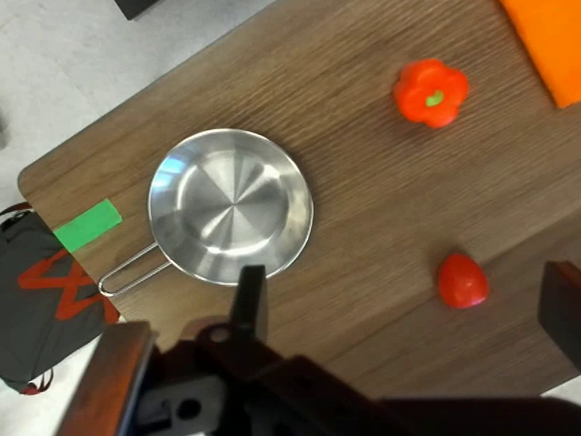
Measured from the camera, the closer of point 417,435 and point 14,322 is point 417,435.
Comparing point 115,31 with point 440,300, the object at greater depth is point 115,31.
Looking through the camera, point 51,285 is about 1087 millimeters away.
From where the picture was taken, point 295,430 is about 86 millimeters away.
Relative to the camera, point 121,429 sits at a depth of 87 millimeters.
